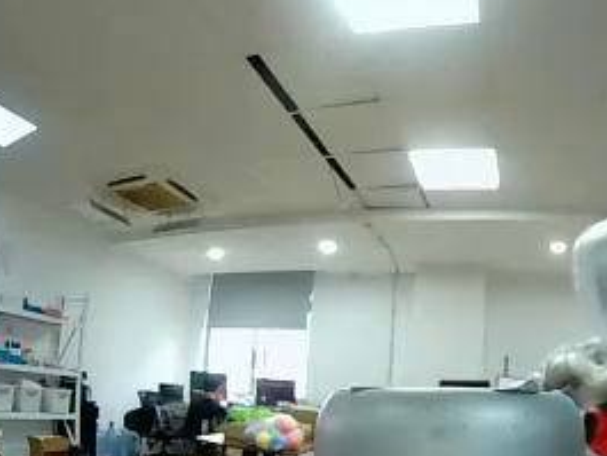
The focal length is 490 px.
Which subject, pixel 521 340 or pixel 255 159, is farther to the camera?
pixel 521 340

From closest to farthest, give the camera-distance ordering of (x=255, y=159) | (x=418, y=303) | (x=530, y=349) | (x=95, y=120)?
(x=95, y=120) → (x=255, y=159) → (x=530, y=349) → (x=418, y=303)

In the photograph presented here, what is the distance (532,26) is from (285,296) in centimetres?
412.8

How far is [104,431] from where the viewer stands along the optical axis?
15.556 feet

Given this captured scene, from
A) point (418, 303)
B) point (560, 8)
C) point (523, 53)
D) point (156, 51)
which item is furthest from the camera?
point (418, 303)

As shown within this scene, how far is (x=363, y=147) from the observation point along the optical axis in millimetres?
3354

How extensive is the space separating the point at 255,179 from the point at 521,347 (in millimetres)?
3008

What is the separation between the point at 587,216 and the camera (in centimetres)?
369.4

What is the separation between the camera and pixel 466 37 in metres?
2.168

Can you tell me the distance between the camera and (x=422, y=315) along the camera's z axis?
4850 millimetres

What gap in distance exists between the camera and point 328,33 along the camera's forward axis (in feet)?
7.521

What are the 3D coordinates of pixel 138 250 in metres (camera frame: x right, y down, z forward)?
(-2.002, 0.176, 5.636)

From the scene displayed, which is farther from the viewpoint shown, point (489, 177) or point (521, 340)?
point (521, 340)

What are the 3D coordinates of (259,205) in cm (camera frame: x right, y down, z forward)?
(-40.6, -21.8, 448.0)

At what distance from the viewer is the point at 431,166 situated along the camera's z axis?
340.9 centimetres

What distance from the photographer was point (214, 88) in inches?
110.15

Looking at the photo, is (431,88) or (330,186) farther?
(330,186)

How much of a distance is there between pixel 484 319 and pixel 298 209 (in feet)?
7.092

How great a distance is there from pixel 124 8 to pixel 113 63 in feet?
1.529

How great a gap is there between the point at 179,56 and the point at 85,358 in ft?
11.750

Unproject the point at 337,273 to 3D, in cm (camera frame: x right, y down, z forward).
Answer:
(38.3, 50.9, 536.8)

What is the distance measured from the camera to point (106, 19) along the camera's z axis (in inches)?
86.15

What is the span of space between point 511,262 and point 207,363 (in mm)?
3683
